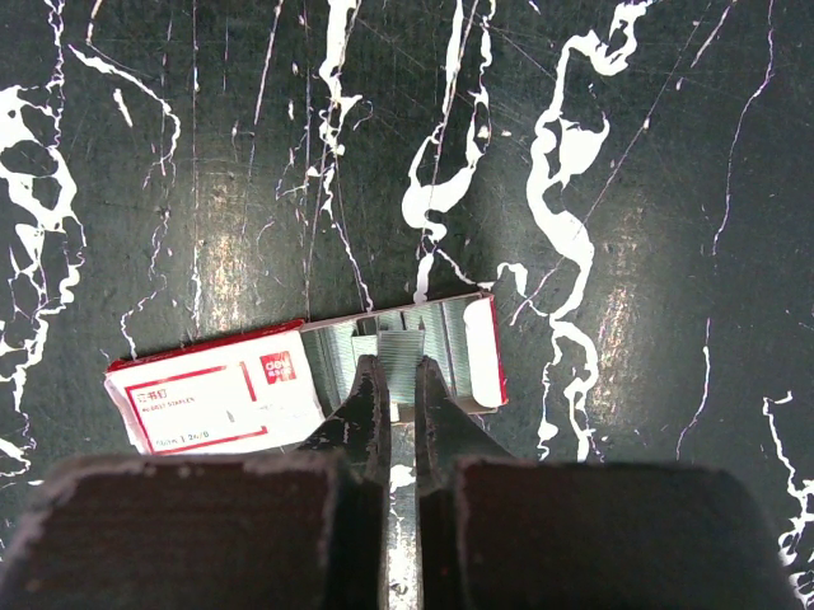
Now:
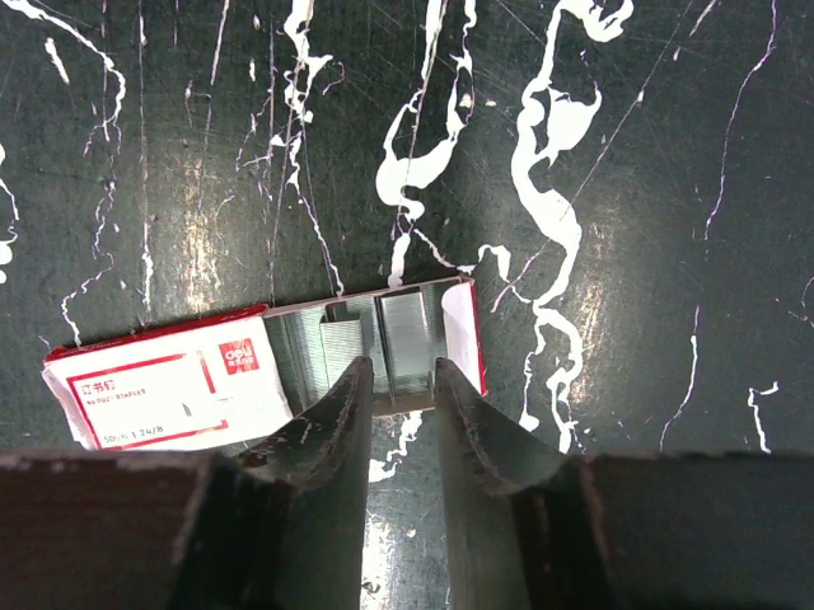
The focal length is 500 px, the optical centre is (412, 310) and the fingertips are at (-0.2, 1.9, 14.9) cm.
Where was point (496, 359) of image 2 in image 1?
[515, 370]
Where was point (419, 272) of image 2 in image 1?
[442, 289]
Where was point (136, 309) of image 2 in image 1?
[186, 325]
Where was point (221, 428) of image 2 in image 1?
[261, 434]
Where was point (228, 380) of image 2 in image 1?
[268, 389]
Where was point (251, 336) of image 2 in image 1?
[289, 348]
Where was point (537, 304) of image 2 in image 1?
[553, 317]
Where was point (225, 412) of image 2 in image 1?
[265, 419]
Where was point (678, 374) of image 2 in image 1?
[692, 383]
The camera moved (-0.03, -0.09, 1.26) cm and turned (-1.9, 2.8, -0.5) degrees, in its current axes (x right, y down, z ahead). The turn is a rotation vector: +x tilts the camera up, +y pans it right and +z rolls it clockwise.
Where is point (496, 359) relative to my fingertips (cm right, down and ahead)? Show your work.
In image 1: (515, 370)
Lens distortion: small
Without the rotation = (515, 370) rotated by (1.9, -2.8, 0.5) degrees = (489, 354)
Parallax in x = 489 − 496 = -7 px, too small to triangulate
Depth ≈ 16.5 cm
Right of the camera = (x − centre x) × depth / focal length = (496 − 412) × 16.5 / 500 = 2.8 cm
Down from the camera = (y − centre y) × depth / focal length = (359 − 310) × 16.5 / 500 = 1.6 cm
Offset = (right, down, depth) − fingertips = (2.8, 1.6, 16.5) − (-0.2, 1.9, 14.9) = (3.0, -0.3, 1.6) cm
Between the fingers? maybe
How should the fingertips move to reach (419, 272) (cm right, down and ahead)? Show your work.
In image 1: (442, 289)
Lens distortion: small
Without the rotation = (442, 289) rotated by (1.9, -2.8, 0.5) degrees = (418, 273)
Parallax in x = 418 − 419 = -1 px, too small to triangulate
Depth ≈ 15.5 cm
Right of the camera = (x − centre x) × depth / focal length = (419 − 412) × 15.5 / 500 = 0.2 cm
Down from the camera = (y − centre y) × depth / focal length = (272 − 310) × 15.5 / 500 = -1.2 cm
Offset = (right, down, depth) − fingertips = (0.2, -1.2, 15.5) − (-0.2, 1.9, 14.9) = (0.4, -3.1, 0.6) cm
Between the fingers? no
